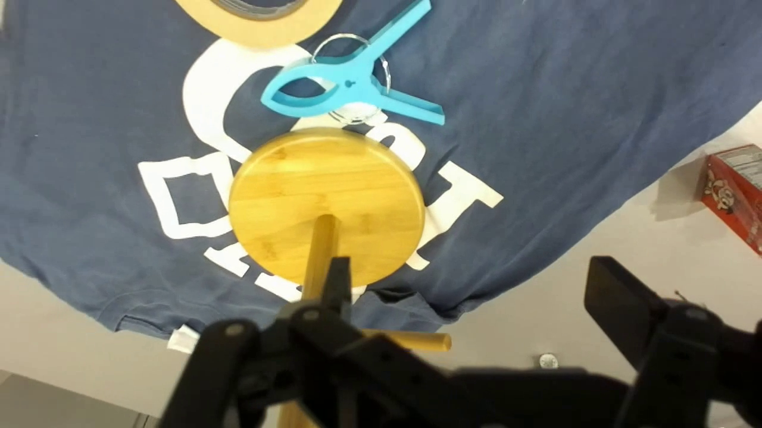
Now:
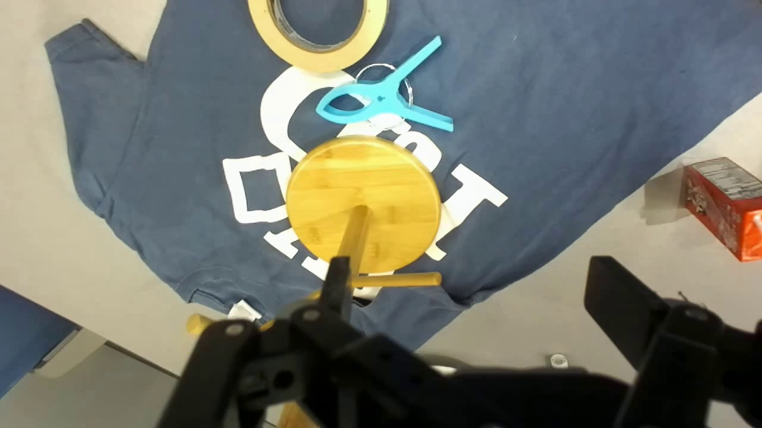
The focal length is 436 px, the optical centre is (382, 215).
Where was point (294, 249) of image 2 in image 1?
[244, 266]
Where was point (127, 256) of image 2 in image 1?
[24, 283]
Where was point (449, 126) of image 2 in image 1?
[439, 119]
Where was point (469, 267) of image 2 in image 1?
[455, 275]
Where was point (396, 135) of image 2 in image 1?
[369, 128]
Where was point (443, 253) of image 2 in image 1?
[425, 262]
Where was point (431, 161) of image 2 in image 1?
[413, 157]
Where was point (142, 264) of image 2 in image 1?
[47, 291]
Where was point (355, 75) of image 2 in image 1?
[312, 50]
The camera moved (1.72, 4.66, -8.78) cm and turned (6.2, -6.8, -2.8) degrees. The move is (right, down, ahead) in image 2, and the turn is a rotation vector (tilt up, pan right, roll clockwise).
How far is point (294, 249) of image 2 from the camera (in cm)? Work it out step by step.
Same point in image 1: (244, 266)
Lens distortion: small
Without the rotation = (244, 266) rotated by (-6.2, 6.8, 2.8) degrees = (294, 307)
Shift in y = 307 - 249 = 58 px
Pixels from centre = 307 - 215 = 92 px
Depth = (focal length · move down - pixels from centre · move ahead) / shift = (436 · 4.66 - 92 · (-8.78)) / 58 = (2031.76 - (-807.76)) / 58 = 2839.52 / 58 = 49.0 cm
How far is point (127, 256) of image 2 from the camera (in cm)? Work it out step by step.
Same point in image 1: (24, 283)
Lens distortion: small
Without the rotation = (24, 283) rotated by (-6.2, 6.8, 2.8) degrees = (94, 309)
Shift in y = 309 - 256 = 53 px
Pixels from centre = 309 - 215 = 94 px
Depth = (focal length · move down - pixels from centre · move ahead) / shift = (436 · 4.66 - 94 · (-8.78)) / 53 = (2031.76 - (-825.32)) / 53 = 2857.08 / 53 = 53.9 cm
